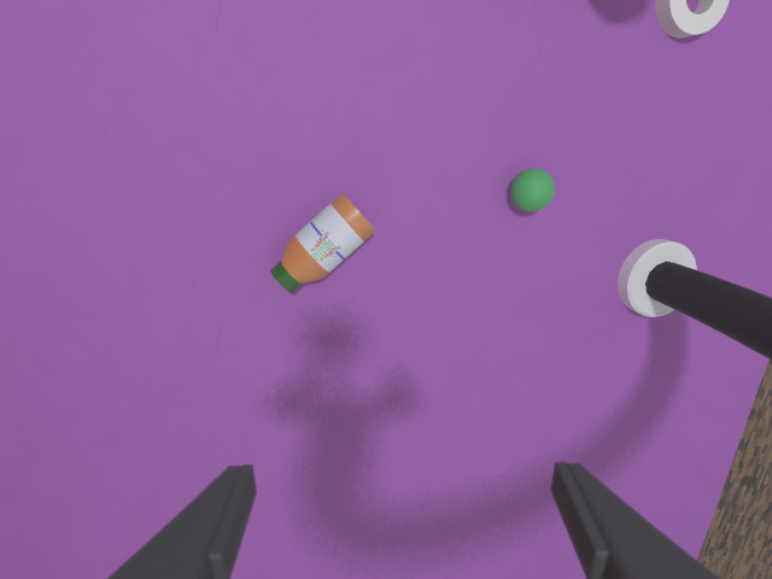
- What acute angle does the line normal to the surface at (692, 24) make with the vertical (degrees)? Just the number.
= 0
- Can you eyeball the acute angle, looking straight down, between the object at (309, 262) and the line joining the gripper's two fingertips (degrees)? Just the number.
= 40
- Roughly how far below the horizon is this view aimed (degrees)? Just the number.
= 69
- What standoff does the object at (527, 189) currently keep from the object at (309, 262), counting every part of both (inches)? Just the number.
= 6
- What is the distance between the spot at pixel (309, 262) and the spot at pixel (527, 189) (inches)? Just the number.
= 9
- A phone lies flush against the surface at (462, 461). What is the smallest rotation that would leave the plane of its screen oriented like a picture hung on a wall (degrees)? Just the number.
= 90
